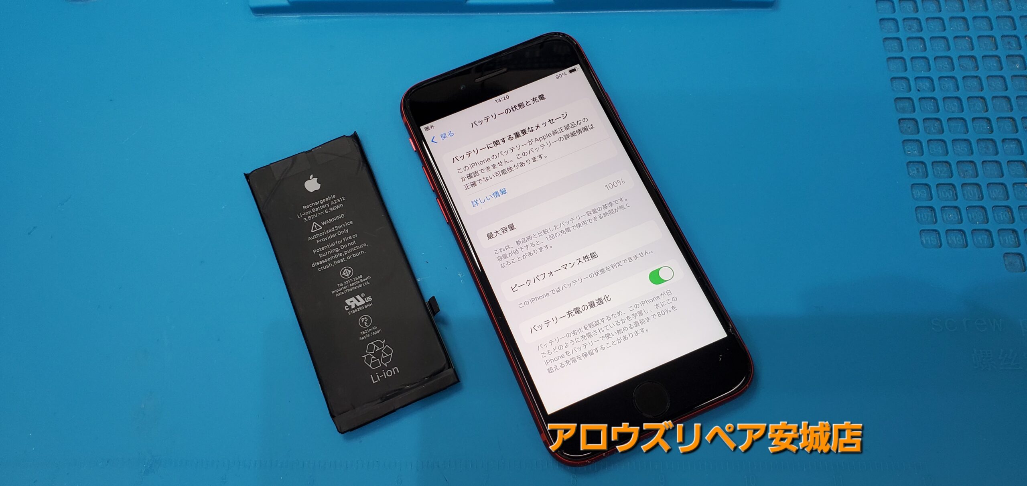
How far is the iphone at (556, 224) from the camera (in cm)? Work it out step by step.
Edge pixels: (495, 53), (663, 424)
True size across the line of sight ≈ 13.1 cm
Size in the image = sqrt((663 - 495)^2 + (424 - 53)^2) = 407 px
Focal length ≈ 680 px
Depth = focal length * true size / size in the image = 680 * 13.1 / 407 = 21.9 cm
